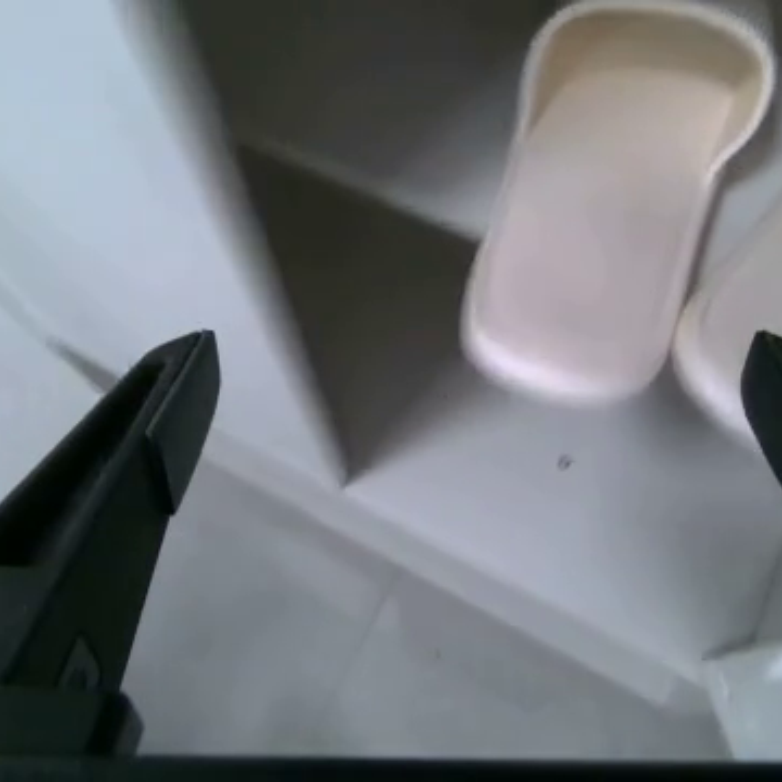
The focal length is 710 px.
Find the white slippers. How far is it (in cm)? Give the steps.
Location: (628, 185)
Edge pixels: (508, 161), (703, 226)
Size in pixels = sqrt((703 - 508)^2 + (226 - 161)^2) = 206 px
Physical size ≈ 8.1 cm
Depth = focal length * physical size / size in pixels = 710 * 8.1 / 206 = 27.9 cm
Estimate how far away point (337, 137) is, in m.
0.309
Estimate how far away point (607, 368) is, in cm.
24.3
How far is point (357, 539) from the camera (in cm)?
61.8
